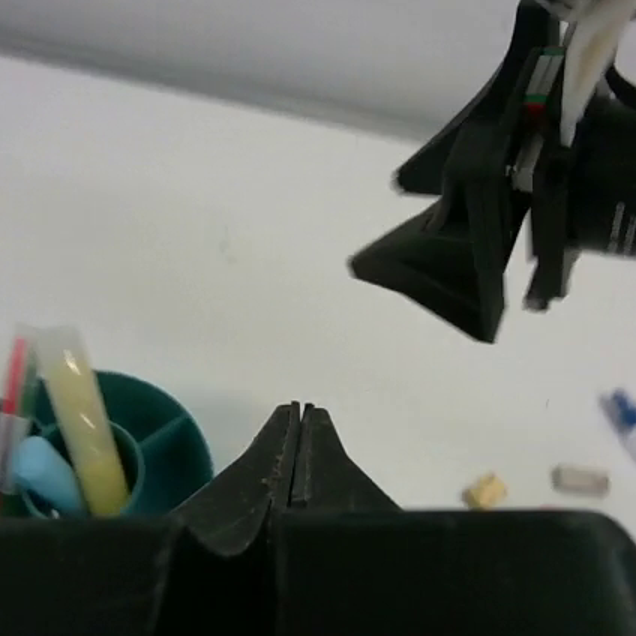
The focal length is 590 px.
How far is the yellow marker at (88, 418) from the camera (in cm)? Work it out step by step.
True size ≈ 2.4 cm
Edge pixels: (60, 429), (105, 413)
Apparent size = √((105 − 60)² + (429 − 413)²) = 48 px
Depth = focal length × true size ÷ apparent size = 590 × 2.4 ÷ 48 = 29.5 cm
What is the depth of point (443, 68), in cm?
75.0
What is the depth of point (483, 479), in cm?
51.0
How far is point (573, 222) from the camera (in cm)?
19.9
